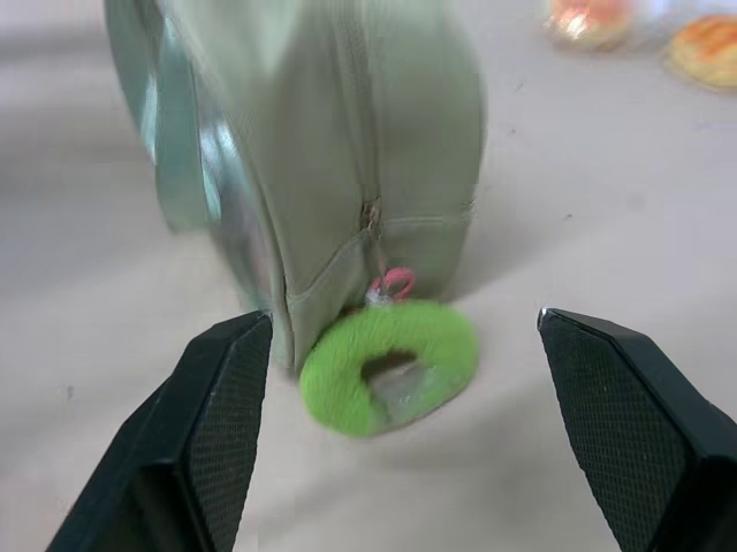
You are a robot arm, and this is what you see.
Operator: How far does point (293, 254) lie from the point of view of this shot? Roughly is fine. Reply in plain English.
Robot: The depth is 14cm.
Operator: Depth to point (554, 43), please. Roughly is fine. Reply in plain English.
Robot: Maybe 45cm.
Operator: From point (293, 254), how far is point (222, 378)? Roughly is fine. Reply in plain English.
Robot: ~7cm
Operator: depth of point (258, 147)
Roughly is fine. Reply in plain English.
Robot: That's 12cm.
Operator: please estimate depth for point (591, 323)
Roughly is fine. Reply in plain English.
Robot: Approximately 9cm.
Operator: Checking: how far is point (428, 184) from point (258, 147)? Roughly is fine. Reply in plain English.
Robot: Around 7cm, point to point.
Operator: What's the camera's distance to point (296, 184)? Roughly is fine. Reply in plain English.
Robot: Close to 13cm.
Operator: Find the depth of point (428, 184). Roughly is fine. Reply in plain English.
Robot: 16cm from the camera.
